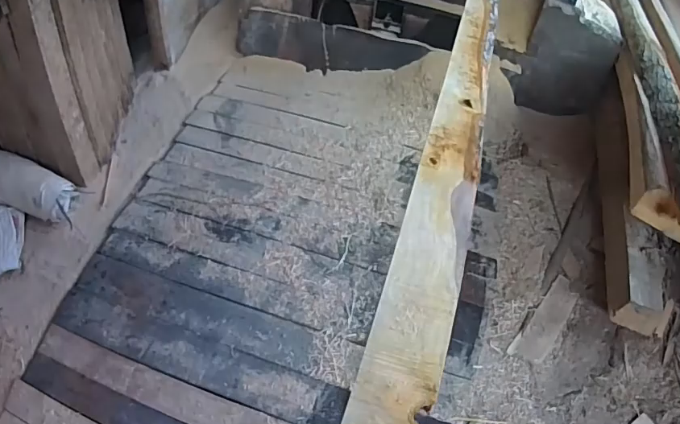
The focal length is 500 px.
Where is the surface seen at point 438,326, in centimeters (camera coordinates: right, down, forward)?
(15.1, 17.4, 73.6)

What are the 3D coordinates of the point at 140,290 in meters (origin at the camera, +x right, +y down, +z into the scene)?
(-0.708, 0.261, 1.642)

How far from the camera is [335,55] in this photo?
8.205 feet

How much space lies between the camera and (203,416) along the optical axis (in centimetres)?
137.5

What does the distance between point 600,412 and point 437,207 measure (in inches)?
44.61

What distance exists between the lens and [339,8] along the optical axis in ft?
8.288

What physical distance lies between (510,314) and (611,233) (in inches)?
20.76

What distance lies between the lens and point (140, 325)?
1574 millimetres

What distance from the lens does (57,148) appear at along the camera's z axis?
1718 mm

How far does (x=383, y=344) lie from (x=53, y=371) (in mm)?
1298

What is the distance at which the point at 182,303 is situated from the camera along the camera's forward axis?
1.618m

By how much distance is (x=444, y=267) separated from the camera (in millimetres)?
816

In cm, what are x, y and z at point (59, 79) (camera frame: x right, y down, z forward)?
(-100.4, -51.9, 154.8)

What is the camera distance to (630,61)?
188.0 centimetres

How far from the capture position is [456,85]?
3.964 ft
